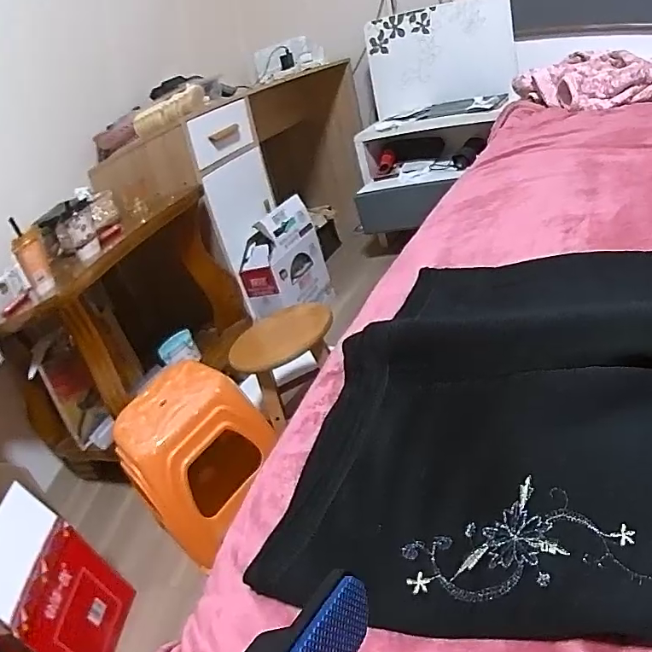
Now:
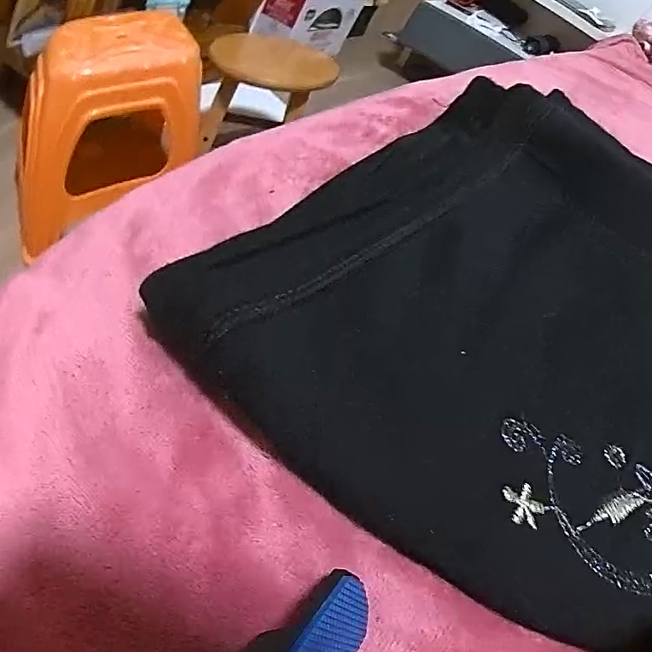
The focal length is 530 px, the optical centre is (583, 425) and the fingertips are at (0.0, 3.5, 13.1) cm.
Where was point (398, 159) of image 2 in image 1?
[328, 433]
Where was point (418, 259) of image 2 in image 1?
[352, 488]
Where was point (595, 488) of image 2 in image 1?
[459, 554]
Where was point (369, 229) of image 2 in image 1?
[325, 491]
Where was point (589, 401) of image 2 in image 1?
[453, 505]
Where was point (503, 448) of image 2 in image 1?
[405, 561]
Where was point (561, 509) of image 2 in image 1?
[440, 575]
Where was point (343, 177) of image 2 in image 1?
[308, 465]
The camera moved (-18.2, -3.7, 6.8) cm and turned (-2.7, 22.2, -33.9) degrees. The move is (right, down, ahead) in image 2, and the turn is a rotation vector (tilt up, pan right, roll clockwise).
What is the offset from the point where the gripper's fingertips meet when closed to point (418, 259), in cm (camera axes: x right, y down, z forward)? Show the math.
Same point in image 1: (352, 488)
Lens distortion: too large to triangulate
Depth ≈ 14.8 cm
Right of the camera ≈ -5.0 cm
Down from the camera ≈ -5.0 cm
From the fingertips = (right, down, depth) - fingertips = (-5.0, -5.0, 14.8) - (0.0, 3.5, 13.1) = (-5.0, -8.5, 1.7) cm
Between the fingers? no
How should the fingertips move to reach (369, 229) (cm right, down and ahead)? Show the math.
Same point in image 1: (325, 491)
Lens distortion: too large to triangulate
Depth ≈ 14.3 cm
Right of the camera ≈ -6.5 cm
Down from the camera ≈ -5.9 cm
From the fingertips = (right, down, depth) - fingertips = (-6.5, -5.9, 14.3) - (0.0, 3.5, 13.1) = (-6.5, -9.4, 1.2) cm
Between the fingers? no
